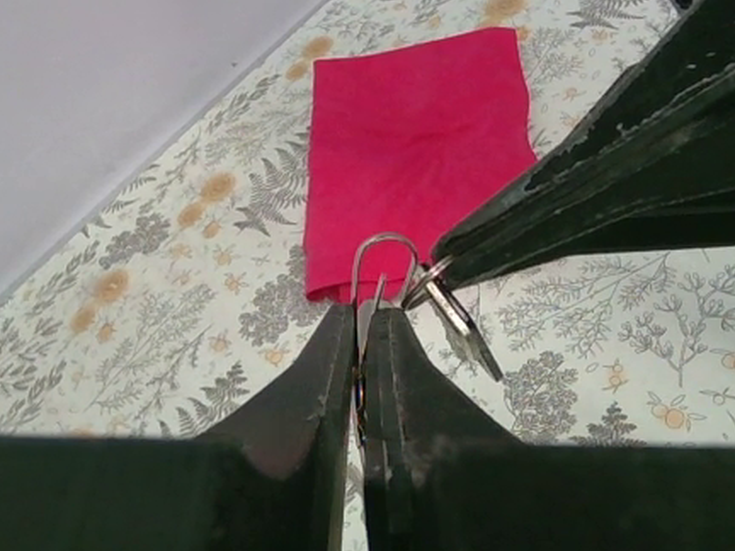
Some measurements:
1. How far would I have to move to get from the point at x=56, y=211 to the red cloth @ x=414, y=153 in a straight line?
Approx. 416 millimetres.
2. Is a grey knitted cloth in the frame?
No.
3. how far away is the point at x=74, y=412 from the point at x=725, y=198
Approx. 585 millimetres.
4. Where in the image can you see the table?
x=678, y=334
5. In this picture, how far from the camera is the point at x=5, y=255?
Approx. 722 millimetres.
